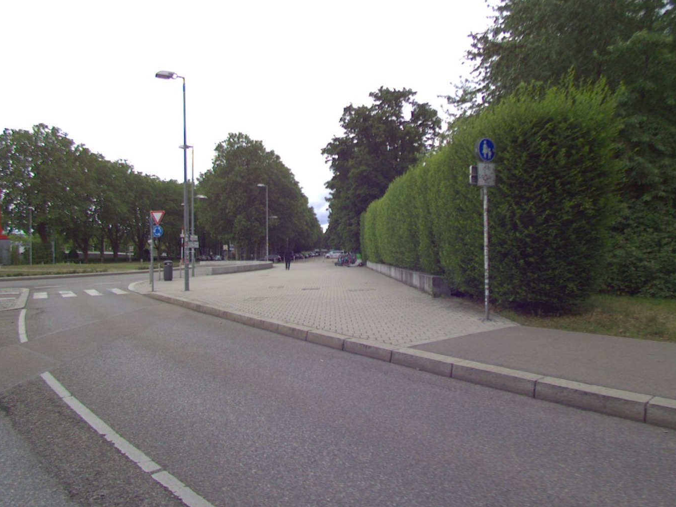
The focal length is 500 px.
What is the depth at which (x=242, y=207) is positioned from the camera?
78908 millimetres

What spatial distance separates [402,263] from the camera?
19991mm

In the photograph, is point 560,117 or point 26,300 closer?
point 560,117

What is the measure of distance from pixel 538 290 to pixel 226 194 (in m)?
71.8

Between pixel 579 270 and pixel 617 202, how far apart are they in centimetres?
130

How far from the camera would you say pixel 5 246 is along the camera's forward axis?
4451 centimetres

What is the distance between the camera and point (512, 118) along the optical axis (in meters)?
9.11

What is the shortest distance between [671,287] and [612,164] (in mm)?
4330

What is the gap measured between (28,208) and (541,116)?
85.2m

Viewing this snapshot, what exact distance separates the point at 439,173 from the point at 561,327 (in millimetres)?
6408

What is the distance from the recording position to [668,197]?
44.0 ft

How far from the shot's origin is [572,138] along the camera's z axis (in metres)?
8.80

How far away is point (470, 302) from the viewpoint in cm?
1097

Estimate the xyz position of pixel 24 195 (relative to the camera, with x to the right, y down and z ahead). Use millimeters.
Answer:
(-48298, -8583, 74941)

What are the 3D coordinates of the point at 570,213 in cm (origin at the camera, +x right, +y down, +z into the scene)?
(406, -68, 888)

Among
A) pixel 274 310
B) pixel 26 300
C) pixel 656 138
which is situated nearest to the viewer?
pixel 274 310

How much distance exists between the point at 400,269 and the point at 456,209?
8011 millimetres

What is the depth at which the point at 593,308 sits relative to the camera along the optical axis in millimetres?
9139

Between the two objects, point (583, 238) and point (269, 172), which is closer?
point (583, 238)

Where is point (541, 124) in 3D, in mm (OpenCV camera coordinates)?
(3562, -2195, 8852)

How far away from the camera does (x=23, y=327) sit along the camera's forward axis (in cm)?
938

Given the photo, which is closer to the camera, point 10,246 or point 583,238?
point 583,238

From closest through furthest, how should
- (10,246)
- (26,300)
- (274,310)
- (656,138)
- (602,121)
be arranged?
(602,121)
(274,310)
(656,138)
(26,300)
(10,246)
